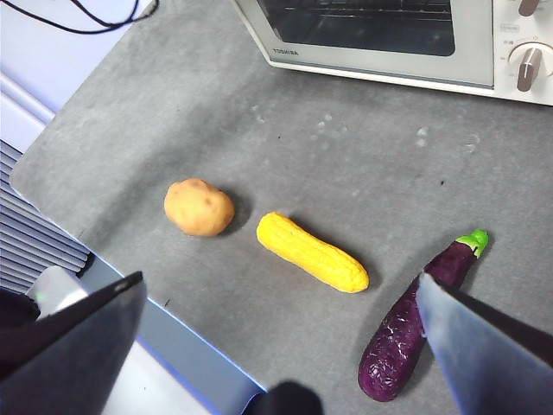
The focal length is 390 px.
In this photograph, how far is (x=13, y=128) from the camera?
137.0cm

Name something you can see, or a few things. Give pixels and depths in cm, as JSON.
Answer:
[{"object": "green stem", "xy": [474, 241], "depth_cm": 32.4}, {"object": "worktop", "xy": [371, 164], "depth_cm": 42.7}]

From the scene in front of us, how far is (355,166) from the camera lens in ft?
1.426

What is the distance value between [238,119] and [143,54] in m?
0.340

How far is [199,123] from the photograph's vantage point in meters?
0.591

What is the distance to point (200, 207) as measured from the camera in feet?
1.419

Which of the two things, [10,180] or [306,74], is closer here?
[306,74]

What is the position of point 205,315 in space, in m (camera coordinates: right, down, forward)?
(-0.085, 0.118, 0.423)

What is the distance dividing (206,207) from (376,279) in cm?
19.7

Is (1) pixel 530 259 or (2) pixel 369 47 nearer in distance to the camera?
(1) pixel 530 259

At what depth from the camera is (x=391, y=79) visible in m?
0.432

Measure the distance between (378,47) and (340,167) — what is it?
0.130m

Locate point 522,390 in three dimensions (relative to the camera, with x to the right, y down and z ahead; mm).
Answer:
(52, 40, 85)

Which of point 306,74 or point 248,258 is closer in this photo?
point 248,258

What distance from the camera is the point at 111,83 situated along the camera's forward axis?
76.3cm

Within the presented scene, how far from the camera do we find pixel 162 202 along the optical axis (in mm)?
539

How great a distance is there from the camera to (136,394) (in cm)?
42.1

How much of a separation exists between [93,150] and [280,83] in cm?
35.2
